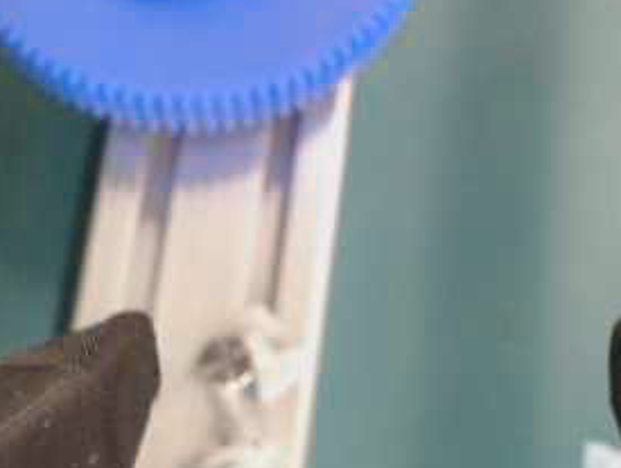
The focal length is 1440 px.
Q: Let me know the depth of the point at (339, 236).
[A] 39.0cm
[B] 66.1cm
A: [A] 39.0cm
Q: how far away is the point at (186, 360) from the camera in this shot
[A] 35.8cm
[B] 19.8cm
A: [A] 35.8cm
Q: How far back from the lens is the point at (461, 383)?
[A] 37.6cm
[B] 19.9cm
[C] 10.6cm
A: [A] 37.6cm
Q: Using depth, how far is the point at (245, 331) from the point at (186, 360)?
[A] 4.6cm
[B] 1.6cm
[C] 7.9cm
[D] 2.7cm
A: [B] 1.6cm
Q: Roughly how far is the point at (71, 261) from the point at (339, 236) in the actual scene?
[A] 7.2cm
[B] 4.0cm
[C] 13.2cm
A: [A] 7.2cm
